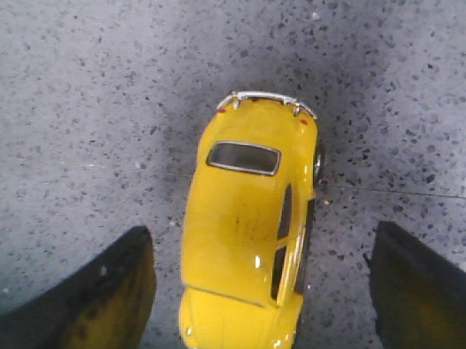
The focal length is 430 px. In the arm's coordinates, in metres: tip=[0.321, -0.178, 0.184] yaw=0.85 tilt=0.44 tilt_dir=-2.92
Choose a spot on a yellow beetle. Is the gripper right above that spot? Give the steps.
Yellow beetle: at (249, 214)
Going straight down, the gripper lands at: (288, 244)
Gap right in the image: about -0.011 m
Gap up in the image: about 0.011 m
Image right, in the arm's axes = (cos(yaw), sin(yaw)) = (cos(0.85), sin(0.85)) = (0.660, 0.751)
Image up, in the arm's axes = (-sin(yaw), cos(yaw)) = (-0.751, 0.660)
Move = gap right * image right + gap up * image up = -0.011 * (0.660, 0.751) + 0.011 * (-0.751, 0.660) = (-0.016, -0.001) m
Goal = tip + move = (0.321, -0.178) + (-0.016, -0.001) = (0.305, -0.179) m
Length of the move = sqrt((-0.016)^2 + (-0.001)^2) = 0.016 m
Lined up (within 0.02 m)? 0.016 < 0.02, so yes
